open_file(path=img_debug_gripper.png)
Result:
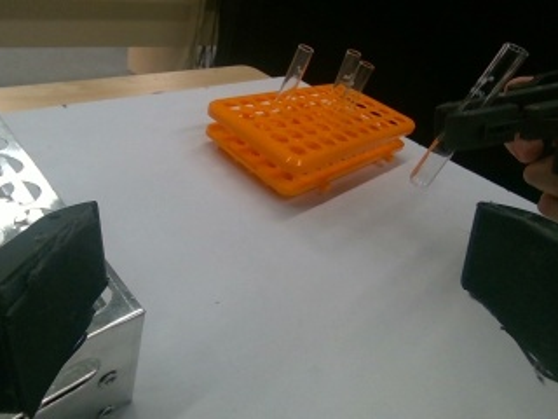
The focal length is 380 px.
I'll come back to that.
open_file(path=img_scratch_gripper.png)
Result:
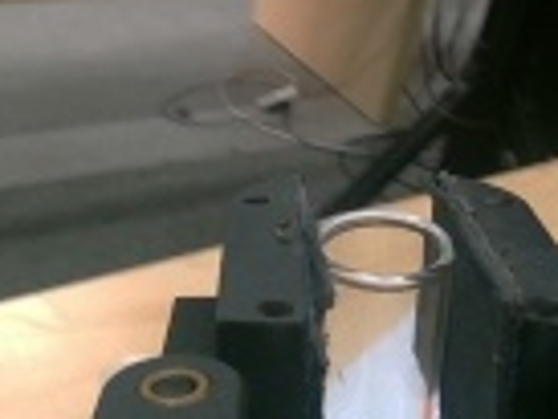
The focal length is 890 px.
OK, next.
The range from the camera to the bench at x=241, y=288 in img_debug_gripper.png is 25.9 centimeters.
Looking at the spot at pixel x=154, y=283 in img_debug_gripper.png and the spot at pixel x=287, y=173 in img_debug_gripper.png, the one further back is the spot at pixel x=287, y=173 in img_debug_gripper.png.
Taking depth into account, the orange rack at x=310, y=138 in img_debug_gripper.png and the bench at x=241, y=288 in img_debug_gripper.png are 17.0 centimeters apart.
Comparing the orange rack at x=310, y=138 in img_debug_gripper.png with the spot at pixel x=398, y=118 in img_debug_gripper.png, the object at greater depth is the spot at pixel x=398, y=118 in img_debug_gripper.png.
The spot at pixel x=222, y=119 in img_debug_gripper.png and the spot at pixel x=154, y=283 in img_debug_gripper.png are 18.1 centimeters apart.
